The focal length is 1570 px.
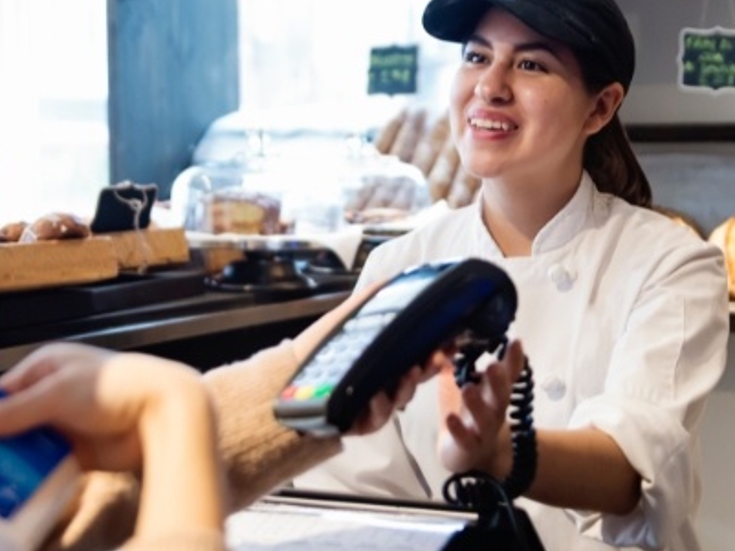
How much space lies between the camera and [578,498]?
168 cm

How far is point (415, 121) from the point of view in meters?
3.72

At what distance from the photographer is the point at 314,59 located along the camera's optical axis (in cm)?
412

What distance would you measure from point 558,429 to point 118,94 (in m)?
2.23

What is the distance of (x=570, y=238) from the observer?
2069 millimetres

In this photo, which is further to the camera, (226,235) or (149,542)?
(226,235)

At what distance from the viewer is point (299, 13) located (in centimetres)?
414

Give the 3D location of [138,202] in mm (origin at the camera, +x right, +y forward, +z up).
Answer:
(-431, 2980, 138)

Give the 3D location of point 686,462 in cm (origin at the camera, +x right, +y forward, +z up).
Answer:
(36, 178, -21)

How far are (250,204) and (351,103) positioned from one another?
32.7 inches

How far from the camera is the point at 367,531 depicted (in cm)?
147

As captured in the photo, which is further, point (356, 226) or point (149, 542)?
point (356, 226)

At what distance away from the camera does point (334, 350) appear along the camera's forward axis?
1107 millimetres

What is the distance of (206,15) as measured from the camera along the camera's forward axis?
13.6 feet

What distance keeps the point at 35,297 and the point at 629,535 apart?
1146mm

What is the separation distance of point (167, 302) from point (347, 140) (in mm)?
889

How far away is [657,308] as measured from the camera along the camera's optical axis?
1.91 meters

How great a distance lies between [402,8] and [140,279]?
1425mm

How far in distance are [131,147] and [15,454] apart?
10.1 ft

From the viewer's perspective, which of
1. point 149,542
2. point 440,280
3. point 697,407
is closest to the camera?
point 149,542

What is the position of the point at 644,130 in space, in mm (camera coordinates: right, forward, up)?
(633, 3573, 331)

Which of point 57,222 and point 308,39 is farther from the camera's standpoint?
point 308,39

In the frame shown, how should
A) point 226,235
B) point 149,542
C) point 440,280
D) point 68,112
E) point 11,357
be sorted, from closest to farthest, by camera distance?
1. point 149,542
2. point 440,280
3. point 11,357
4. point 226,235
5. point 68,112
